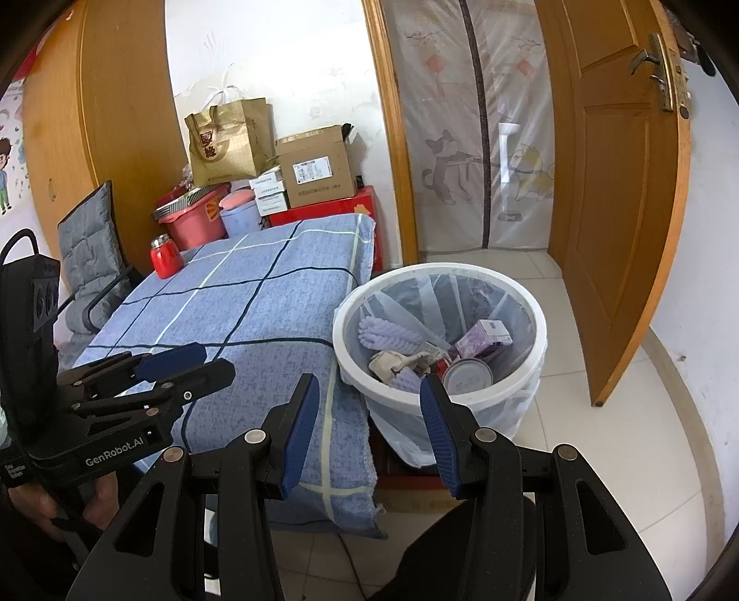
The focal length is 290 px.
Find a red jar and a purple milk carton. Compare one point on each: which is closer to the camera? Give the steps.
Red jar: pixel (164, 257), depth ≈ 57.8 cm
Purple milk carton: pixel (485, 340), depth ≈ 32.0 cm
Comparison: 32.0 < 57.8
Closer to the camera: purple milk carton
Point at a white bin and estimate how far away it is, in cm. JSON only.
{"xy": [530, 364], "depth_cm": 22.9}
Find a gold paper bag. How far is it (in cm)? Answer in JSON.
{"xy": [229, 140], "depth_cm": 77.9}
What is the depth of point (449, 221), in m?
1.406
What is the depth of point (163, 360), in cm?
16.3
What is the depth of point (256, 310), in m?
0.389
